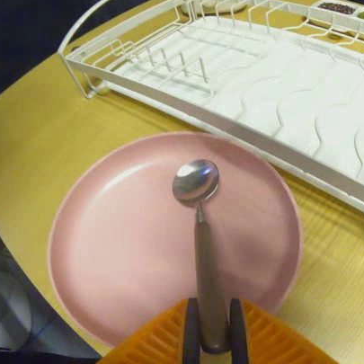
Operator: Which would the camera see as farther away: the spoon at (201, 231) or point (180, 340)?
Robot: the spoon at (201, 231)
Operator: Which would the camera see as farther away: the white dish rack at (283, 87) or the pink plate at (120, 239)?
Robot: the white dish rack
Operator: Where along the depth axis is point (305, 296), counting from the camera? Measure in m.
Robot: approximately 0.177 m
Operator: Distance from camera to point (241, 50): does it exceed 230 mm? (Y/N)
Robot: Y
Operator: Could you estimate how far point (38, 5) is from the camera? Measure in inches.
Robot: approximately 27.7 in
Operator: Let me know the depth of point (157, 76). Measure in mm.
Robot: approximately 360 mm
